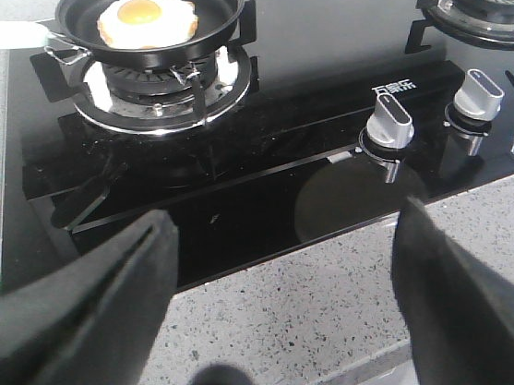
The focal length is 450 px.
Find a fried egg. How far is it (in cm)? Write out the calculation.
Pixel: (150, 19)
Edge pixels: (98, 20), (197, 20)
Size in the image = 197 - 98 = 99 px
Actual size ≈ 9.0 cm
Depth = focal length * actual size / size in the image = 450 * 9.0 / 99 = 40.9 cm
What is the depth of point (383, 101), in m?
0.39
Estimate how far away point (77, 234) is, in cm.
33.4
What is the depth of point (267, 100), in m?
0.45
